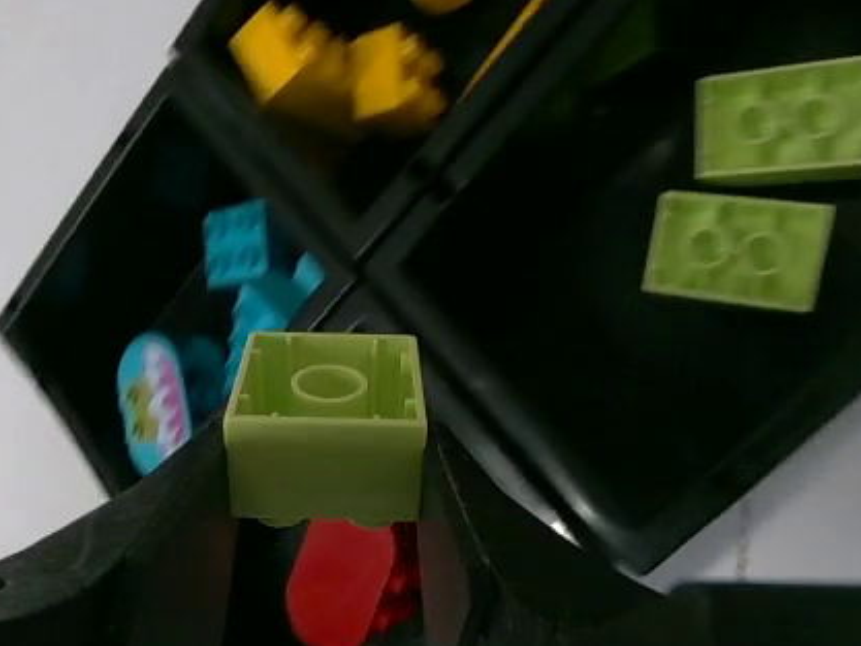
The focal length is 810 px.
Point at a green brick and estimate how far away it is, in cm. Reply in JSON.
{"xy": [723, 250], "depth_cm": 24.6}
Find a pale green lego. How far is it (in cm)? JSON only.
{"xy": [806, 122], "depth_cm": 23.9}
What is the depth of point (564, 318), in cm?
29.3
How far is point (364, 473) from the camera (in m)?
0.135
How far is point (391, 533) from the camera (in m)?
0.290
